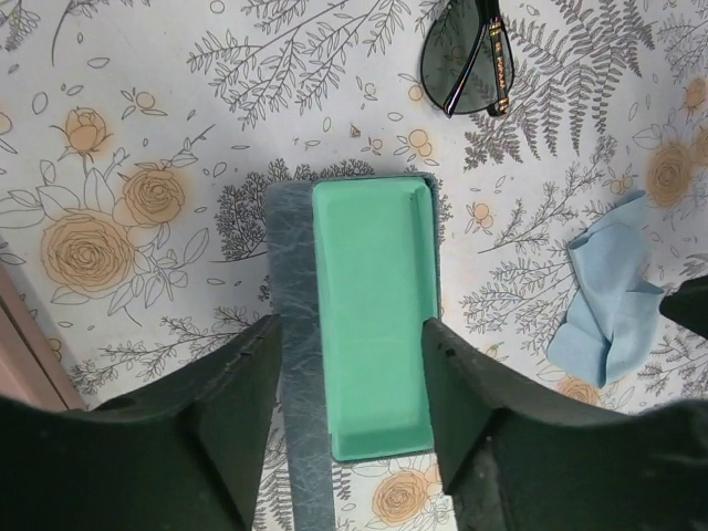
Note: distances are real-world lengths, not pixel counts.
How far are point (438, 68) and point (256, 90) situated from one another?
0.101 metres

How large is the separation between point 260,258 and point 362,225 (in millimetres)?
58

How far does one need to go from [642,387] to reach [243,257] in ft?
1.046

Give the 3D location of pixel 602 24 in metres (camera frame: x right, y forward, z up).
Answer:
(0.152, 0.263, 0.151)

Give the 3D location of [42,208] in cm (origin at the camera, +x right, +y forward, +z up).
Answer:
(-14.3, 19.4, 2.8)

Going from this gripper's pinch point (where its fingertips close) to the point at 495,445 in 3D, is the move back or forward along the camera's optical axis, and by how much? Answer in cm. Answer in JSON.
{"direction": "back", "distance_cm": 7.8}

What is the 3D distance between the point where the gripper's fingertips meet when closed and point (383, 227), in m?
0.078

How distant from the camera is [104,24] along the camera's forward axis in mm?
189

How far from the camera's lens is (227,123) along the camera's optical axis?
21.1 centimetres

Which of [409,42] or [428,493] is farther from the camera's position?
[428,493]

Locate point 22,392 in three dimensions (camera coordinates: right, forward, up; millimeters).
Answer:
(-138, 177, -51)

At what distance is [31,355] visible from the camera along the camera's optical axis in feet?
0.618

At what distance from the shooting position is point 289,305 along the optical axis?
18.1 centimetres

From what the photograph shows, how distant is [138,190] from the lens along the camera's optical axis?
0.672 feet

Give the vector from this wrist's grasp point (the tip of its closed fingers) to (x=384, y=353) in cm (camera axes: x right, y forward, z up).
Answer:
(1.7, 7.8, -2.5)

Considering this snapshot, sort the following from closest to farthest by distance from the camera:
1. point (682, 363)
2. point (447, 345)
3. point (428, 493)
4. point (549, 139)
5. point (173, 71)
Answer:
point (447, 345), point (173, 71), point (549, 139), point (428, 493), point (682, 363)

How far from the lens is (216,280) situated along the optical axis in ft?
0.733

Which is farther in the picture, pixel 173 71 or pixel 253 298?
pixel 253 298

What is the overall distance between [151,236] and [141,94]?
2.59 inches

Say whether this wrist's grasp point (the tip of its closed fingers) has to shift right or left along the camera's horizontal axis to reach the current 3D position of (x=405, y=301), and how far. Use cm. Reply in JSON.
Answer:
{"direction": "right", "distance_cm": 2.8}

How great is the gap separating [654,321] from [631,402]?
66mm

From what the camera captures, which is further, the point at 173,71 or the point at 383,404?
the point at 383,404

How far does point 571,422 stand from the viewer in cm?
6.1

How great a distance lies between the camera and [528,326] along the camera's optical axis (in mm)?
289

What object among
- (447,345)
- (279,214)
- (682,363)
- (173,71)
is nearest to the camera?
(447,345)

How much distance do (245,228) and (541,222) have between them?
7.28 inches

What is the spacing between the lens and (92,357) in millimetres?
212
